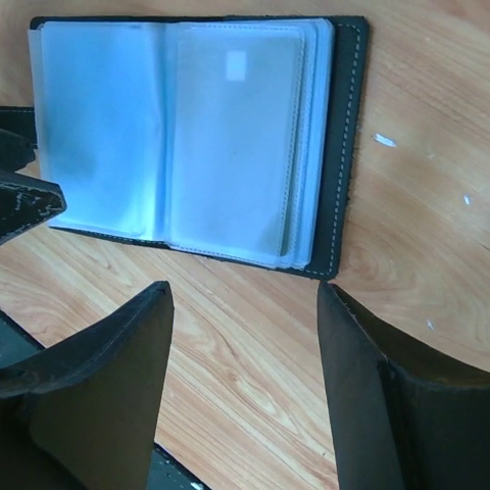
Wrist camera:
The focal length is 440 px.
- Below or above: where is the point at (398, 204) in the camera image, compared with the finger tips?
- The point at (398, 204) appears above the finger tips in the camera image.
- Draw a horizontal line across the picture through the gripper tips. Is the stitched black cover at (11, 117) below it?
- No.
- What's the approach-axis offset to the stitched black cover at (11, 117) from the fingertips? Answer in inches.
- To be level with the stitched black cover at (11, 117), the gripper must still advance 4.3 inches.
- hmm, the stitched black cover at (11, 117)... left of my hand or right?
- From the hand's current position, the stitched black cover at (11, 117) is to the left.
